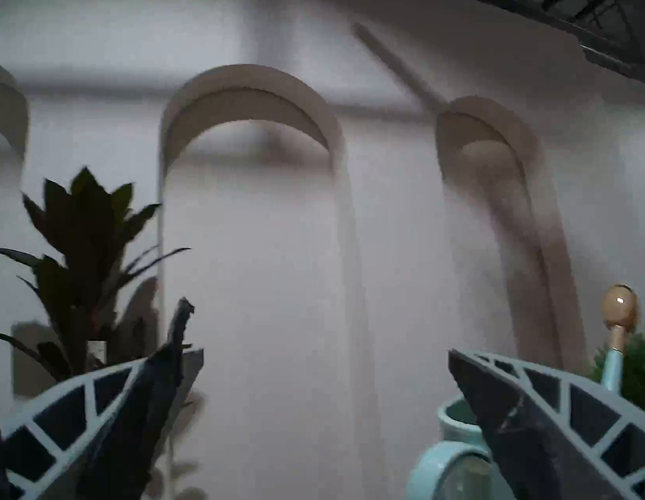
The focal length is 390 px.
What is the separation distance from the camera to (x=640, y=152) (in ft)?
9.757

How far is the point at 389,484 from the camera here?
56.22 inches

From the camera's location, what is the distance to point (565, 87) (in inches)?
94.94

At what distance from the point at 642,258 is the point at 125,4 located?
331.5 cm

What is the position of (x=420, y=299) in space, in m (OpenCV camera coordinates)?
(0.429, 0.217, 1.660)

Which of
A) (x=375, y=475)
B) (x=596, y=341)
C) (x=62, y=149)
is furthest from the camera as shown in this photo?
(x=596, y=341)

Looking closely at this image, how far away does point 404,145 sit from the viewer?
1.831 metres

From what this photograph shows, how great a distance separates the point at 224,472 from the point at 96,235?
1.026m

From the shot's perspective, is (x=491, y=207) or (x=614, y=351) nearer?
(x=614, y=351)

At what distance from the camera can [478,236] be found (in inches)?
82.30

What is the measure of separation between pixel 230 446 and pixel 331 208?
1.130m

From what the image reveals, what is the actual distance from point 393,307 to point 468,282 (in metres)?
0.616

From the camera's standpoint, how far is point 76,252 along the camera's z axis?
1.009 m

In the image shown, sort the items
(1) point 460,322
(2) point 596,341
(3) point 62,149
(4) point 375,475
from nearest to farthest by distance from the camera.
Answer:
1. (3) point 62,149
2. (4) point 375,475
3. (1) point 460,322
4. (2) point 596,341

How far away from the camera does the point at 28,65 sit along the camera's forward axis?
4.502 ft

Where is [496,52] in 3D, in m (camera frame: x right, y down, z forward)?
(1.092, -1.247, 2.248)

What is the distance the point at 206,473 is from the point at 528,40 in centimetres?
315.6

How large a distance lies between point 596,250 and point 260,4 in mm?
2314

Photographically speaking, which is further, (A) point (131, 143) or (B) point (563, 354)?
(B) point (563, 354)

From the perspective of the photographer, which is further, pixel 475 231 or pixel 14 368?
pixel 475 231

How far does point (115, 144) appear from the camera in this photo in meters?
1.413

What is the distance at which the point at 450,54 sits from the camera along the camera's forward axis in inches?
82.73

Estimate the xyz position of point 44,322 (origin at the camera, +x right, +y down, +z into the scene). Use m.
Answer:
(-0.941, 0.244, 1.207)
